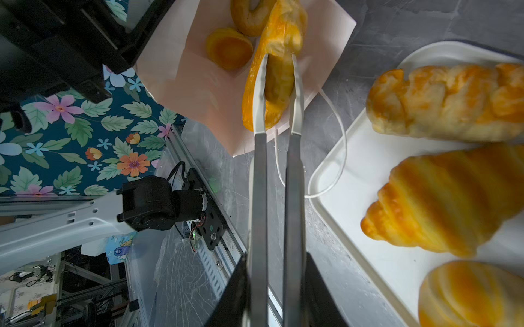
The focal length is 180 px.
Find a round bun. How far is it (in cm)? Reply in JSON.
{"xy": [228, 48], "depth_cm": 34.9}
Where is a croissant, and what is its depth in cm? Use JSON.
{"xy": [439, 204], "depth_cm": 14.2}
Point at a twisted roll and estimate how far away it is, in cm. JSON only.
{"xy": [444, 105], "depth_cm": 15.0}
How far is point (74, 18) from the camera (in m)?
0.123
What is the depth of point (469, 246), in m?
0.137
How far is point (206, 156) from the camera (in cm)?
46.3
